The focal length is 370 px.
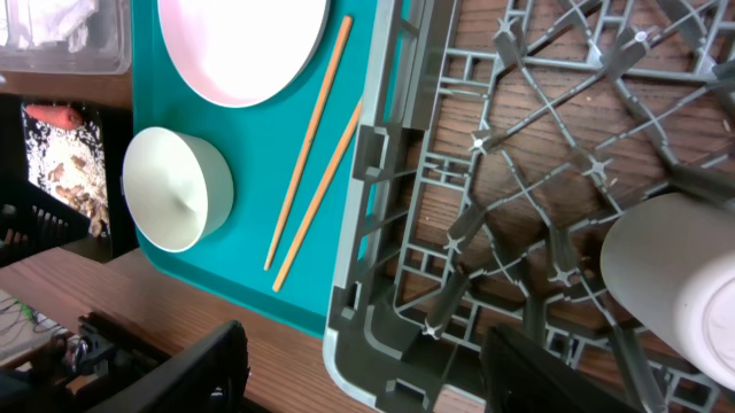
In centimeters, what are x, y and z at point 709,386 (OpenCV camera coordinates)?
(20.6, 10.8, 22.1)

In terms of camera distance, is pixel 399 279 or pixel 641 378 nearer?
pixel 641 378

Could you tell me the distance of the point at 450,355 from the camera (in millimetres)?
270

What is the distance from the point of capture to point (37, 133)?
513 mm

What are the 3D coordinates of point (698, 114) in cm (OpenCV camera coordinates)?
(19.1, -5.2, 21.0)

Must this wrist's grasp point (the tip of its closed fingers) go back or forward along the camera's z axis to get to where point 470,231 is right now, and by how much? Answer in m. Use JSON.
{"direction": "forward", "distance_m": 0.108}

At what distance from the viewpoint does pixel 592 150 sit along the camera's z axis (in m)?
0.228

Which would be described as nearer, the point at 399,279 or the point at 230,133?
the point at 399,279

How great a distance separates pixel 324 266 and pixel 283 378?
0.479ft

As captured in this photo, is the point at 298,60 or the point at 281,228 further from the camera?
the point at 281,228

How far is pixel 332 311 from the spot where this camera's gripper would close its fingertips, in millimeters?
137

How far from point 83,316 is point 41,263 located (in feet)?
0.477

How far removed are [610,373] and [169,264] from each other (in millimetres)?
429

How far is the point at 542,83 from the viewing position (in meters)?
0.239

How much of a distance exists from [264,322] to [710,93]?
397mm

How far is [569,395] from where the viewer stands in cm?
5.9

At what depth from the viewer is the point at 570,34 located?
0.227 metres

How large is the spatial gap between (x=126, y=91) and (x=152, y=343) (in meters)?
0.321

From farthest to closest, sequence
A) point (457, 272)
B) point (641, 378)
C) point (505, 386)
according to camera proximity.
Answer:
point (457, 272) > point (641, 378) > point (505, 386)

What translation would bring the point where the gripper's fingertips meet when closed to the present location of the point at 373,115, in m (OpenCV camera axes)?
(0.005, -0.081, 0.095)

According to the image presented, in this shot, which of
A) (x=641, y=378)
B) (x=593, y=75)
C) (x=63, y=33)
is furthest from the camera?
(x=63, y=33)

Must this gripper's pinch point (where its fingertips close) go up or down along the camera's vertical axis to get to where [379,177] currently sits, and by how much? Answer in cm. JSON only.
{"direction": "up", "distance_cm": 5.1}

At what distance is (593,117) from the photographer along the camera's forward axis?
0.233m

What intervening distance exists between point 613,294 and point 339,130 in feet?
0.721

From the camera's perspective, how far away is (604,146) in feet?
0.733

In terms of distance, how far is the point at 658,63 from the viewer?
8.41 inches

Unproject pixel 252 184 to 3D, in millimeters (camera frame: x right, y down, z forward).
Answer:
(-108, -20, 360)
